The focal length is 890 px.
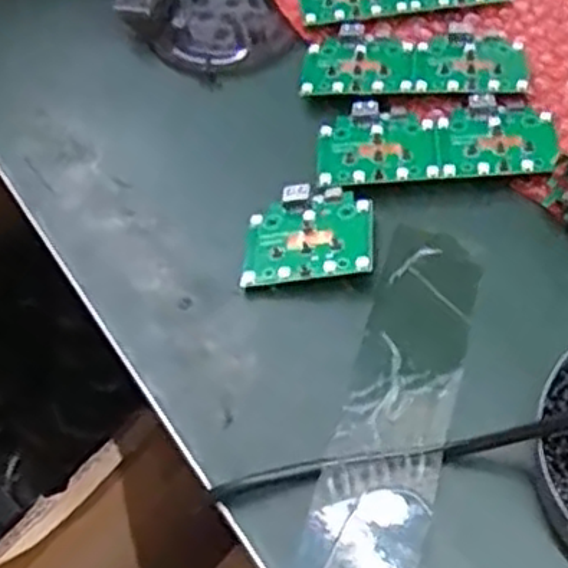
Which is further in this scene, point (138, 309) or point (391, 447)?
point (138, 309)

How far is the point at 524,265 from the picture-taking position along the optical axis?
1.298 ft

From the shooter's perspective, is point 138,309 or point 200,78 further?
point 200,78

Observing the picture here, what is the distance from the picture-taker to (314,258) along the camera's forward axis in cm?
39.6

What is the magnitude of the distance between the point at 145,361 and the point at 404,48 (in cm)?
22.3

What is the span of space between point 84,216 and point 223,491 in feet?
0.542

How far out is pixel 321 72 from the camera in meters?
0.466

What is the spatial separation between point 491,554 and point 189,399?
13.6 centimetres

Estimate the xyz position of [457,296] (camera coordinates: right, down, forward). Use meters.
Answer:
(0.077, 0.006, 0.388)

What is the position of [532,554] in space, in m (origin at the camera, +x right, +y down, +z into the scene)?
(0.091, 0.099, 0.318)

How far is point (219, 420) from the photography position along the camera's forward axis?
365 millimetres

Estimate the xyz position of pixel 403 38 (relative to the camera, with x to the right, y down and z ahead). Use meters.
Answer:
(0.066, -0.135, 0.482)

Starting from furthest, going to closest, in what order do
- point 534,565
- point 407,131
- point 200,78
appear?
1. point 200,78
2. point 407,131
3. point 534,565

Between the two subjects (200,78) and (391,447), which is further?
(200,78)

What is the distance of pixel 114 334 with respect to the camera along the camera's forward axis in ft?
1.280

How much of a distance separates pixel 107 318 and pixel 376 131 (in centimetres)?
16.0

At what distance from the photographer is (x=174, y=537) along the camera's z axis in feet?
1.833

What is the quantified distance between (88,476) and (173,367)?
121 millimetres

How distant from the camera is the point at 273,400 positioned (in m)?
0.369

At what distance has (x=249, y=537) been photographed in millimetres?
336

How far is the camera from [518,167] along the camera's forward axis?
413mm

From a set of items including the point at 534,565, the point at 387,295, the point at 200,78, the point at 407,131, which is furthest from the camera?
the point at 200,78

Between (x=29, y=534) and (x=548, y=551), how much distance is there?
0.861 ft
